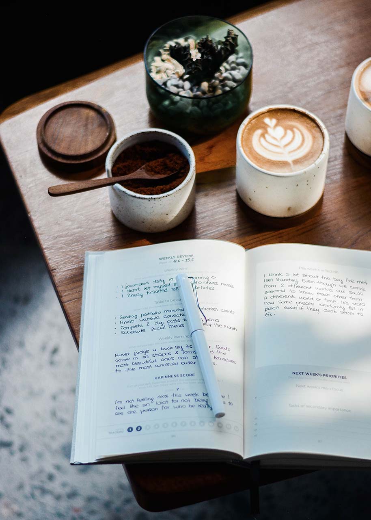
check: width of the glass planter at column 197, row 107 < 2 inches? Write 1 for yes and 0 for no.
0
Compute the real length of the wooden spoon at column 109, row 180. I need it in inches. Just the number.
4.9
Tell me how far into the scene the journal page at column 159, row 352 sits, measured from the camera. I need it in inches. Just the number.
28.8
distance from camera to the glass planter at column 197, row 107? I need it in inches. Just the number.
32.9
check: width of the cappuccino cup at column 281, row 161 < 2 inches? Write 1 for yes and 0 for no.
0
How far into the scene is the ceramic bowl at column 152, row 204, counting from the camera? I need it in inches. Just the number.
30.9
What does the white pen at column 200, row 343 measure across? I need it in inches. Just the number.
0.4
